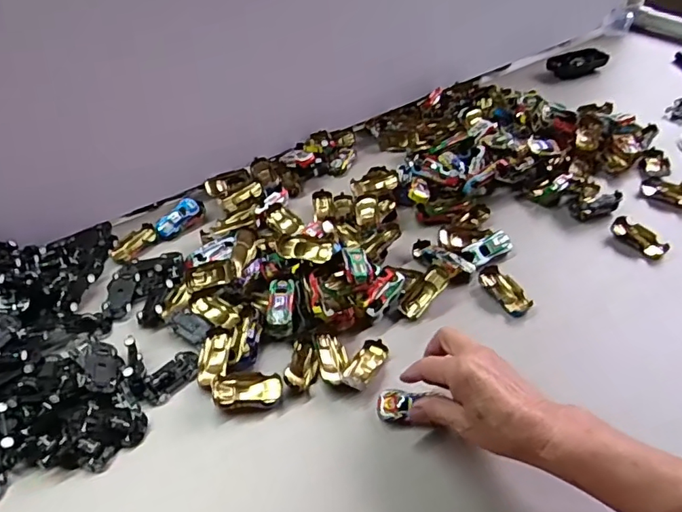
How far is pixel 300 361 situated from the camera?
0.518m

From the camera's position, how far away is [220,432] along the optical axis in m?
0.467

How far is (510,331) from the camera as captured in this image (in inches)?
21.96

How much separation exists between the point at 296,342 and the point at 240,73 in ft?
2.927

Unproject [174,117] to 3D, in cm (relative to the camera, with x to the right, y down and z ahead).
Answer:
(-40.0, -33.2, 122.6)

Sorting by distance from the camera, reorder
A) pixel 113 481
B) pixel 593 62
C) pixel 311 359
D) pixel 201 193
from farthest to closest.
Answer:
pixel 593 62 > pixel 201 193 > pixel 311 359 > pixel 113 481

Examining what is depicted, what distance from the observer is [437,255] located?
1.982 feet

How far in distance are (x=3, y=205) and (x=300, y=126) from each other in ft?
2.396

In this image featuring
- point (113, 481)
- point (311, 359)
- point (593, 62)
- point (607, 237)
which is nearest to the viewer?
point (113, 481)

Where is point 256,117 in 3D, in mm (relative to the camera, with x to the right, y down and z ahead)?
(-199, -323, 1207)

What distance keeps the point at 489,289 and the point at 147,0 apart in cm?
103.4

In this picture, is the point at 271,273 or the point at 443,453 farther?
the point at 271,273

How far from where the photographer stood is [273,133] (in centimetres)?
120.0

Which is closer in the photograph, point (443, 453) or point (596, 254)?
point (443, 453)

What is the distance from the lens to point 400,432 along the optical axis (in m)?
0.459

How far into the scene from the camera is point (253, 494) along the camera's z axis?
429mm

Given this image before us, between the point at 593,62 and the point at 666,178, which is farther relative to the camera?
the point at 593,62

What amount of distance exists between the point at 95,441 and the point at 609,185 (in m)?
0.679

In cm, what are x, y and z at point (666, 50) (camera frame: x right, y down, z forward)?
(57.5, -36.4, 96.7)

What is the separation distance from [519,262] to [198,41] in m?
0.906

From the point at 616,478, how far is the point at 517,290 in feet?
0.798

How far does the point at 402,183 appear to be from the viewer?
69.1 cm

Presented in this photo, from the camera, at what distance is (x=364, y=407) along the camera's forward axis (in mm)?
481
